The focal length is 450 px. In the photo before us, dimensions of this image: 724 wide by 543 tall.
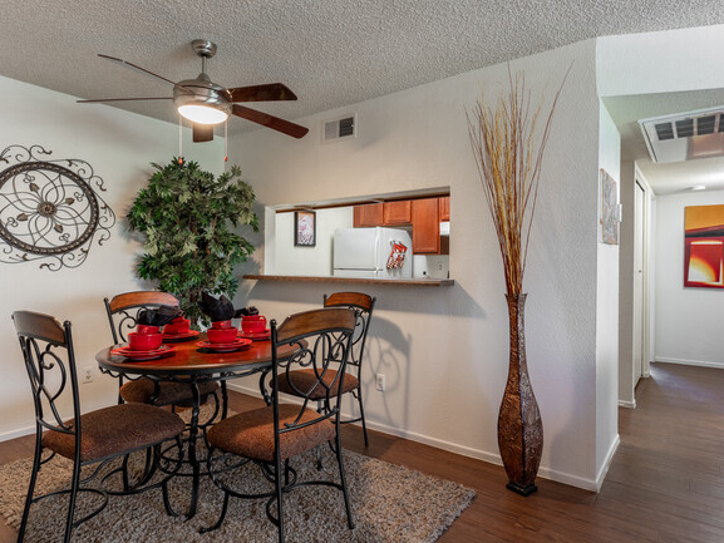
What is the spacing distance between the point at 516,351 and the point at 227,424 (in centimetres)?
144

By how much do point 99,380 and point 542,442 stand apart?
10.6 ft

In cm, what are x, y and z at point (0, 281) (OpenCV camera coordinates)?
(-240, 7, 307)

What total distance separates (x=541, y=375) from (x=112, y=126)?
11.9 feet

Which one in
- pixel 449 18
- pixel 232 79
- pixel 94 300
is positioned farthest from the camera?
pixel 94 300

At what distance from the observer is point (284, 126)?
104 inches

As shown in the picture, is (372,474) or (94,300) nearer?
(372,474)

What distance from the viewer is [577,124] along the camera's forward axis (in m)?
2.37

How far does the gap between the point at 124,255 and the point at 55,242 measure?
49 centimetres

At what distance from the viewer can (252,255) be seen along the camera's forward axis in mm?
4202

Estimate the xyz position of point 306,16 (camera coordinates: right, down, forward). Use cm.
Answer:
(-27, -126, 221)

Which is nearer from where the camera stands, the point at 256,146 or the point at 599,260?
the point at 599,260

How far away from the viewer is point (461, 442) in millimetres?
2771

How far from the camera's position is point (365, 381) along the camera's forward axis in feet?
10.7

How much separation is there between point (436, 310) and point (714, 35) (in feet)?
6.73

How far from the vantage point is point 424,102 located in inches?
117

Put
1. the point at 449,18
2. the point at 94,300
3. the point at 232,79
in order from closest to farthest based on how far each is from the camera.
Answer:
the point at 449,18 < the point at 232,79 < the point at 94,300

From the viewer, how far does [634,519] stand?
2.03 m

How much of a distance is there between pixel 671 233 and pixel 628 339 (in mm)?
2671

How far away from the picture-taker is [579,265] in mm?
2365

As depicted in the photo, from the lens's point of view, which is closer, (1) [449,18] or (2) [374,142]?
(1) [449,18]

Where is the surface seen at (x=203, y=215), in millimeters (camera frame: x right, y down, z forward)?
(-1187, -426, 3416)

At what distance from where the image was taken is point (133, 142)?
12.3ft
